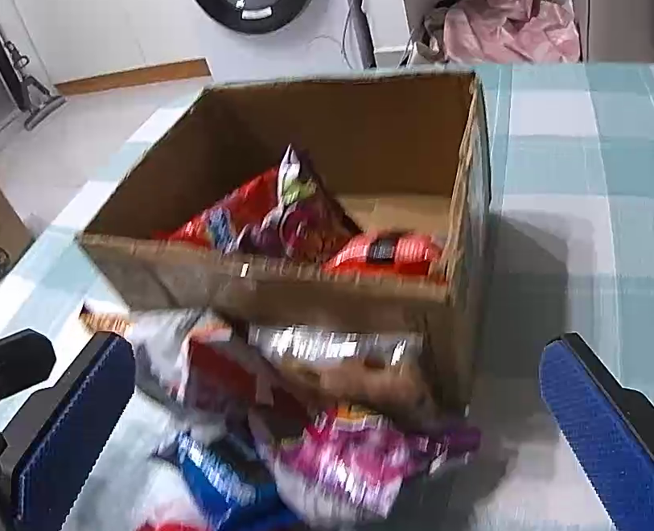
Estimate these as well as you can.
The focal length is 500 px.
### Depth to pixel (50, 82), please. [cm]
257.5 centimeters

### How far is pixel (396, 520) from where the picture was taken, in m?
0.233 meters

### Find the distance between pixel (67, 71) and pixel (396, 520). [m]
3.012 meters

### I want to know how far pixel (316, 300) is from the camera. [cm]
21.8 centimeters

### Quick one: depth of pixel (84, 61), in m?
2.360 meters

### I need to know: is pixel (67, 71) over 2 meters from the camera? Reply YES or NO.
YES

